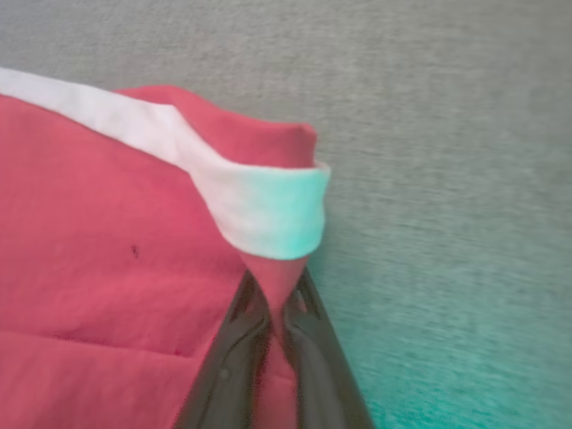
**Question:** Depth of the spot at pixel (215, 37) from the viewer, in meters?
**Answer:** About 0.147 m

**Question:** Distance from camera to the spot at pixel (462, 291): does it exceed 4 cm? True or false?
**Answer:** True

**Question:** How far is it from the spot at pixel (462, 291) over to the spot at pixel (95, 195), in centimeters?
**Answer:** About 12.1 cm

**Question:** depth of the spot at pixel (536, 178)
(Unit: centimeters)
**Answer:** About 10.0 cm

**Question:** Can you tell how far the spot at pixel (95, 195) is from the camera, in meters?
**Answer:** About 0.117 m

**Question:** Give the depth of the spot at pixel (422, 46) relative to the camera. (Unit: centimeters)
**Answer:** About 12.4 cm

